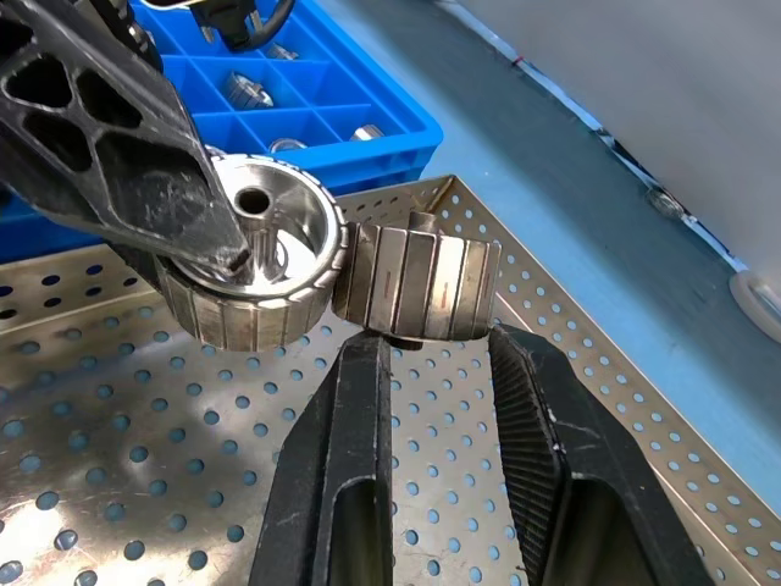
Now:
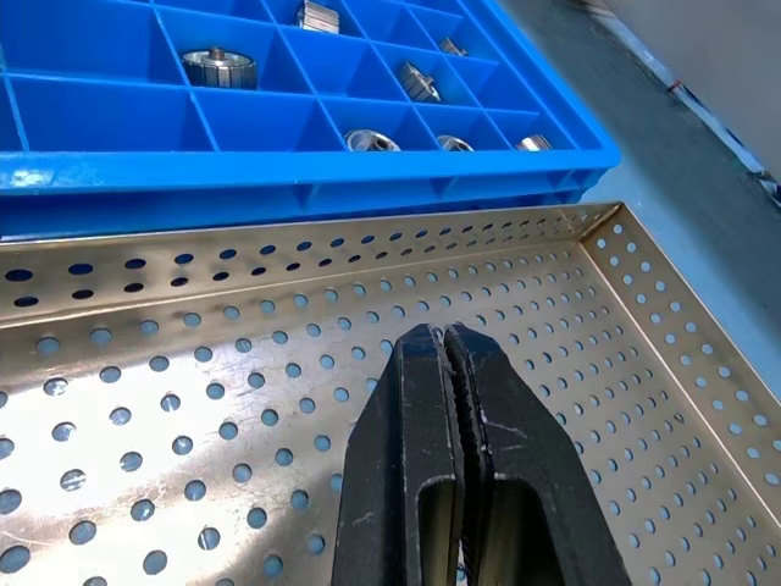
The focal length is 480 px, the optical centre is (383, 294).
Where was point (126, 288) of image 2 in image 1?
out of view
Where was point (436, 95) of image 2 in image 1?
[267, 100]
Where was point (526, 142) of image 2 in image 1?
[358, 132]
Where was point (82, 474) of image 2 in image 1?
out of view
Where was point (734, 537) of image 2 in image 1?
hidden
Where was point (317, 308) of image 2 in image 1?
[162, 316]
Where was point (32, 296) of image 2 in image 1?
out of view
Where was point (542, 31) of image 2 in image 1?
[386, 23]
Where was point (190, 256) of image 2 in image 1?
[8, 288]
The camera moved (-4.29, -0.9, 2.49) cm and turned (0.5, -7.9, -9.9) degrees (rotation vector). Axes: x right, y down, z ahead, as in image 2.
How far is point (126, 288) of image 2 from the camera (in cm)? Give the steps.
Same point in image 1: out of view, so can't triangulate
Estimated depth ≈ 16.2 cm
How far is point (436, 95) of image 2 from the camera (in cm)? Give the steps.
Same point in image 1: (267, 100)
Lens distortion: small
With the camera's turn undone = (267, 100) rotated by (-0.5, 7.9, 9.9) degrees = (369, 97)
Parallax in x = 369 - 436 = -67 px
Pixels from centre = 369 - 383 = -14 px
Depth = (focal length · move right - pixels from centre · move ahead) / parallax = (480 · (-4.29) - (-14) · 2.49) / (-67) = (-2059.2 - (-34.86)) / (-67) = -2024.34 / (-67) = 30.2 cm
